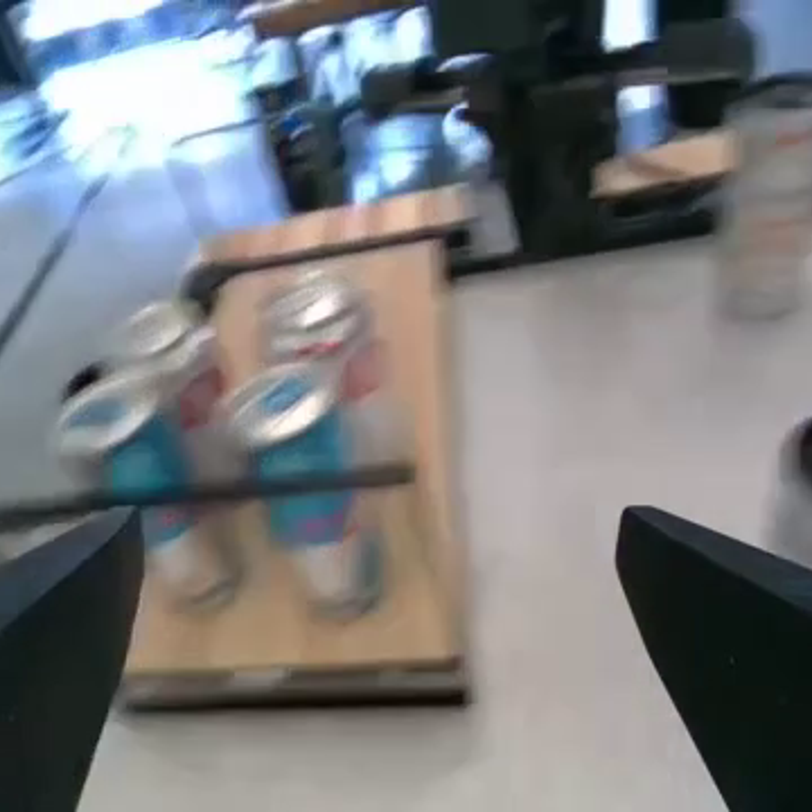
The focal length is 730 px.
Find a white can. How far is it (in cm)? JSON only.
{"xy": [786, 113], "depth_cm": 44.6}
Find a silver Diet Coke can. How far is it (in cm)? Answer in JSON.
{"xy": [319, 328], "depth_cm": 37.9}
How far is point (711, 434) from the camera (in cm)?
47.2
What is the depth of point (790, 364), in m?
0.500
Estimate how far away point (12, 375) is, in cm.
240.1
